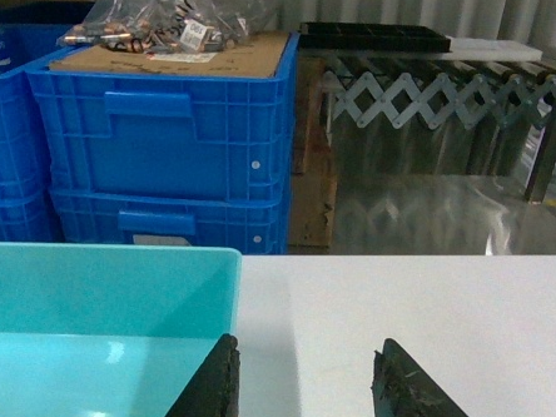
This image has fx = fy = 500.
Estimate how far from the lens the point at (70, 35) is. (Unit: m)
approximately 0.778 m
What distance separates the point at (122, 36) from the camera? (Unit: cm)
approximately 77.5 cm
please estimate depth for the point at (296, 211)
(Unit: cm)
approximately 110.5 cm
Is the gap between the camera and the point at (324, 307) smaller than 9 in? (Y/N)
N
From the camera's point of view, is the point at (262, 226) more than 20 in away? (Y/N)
Y
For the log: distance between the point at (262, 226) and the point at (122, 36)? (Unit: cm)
approximately 37.3 cm
